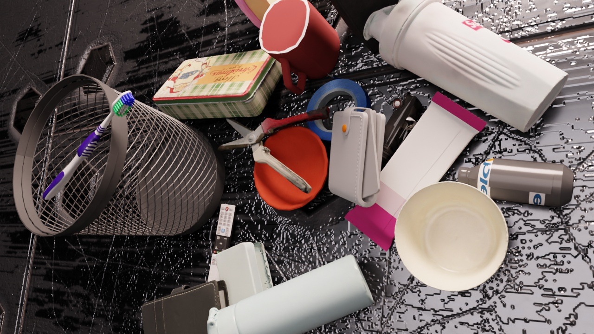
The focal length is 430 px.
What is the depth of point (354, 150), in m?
0.506
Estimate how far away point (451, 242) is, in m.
0.443
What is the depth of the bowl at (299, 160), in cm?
61.5
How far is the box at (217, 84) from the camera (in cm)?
69.2
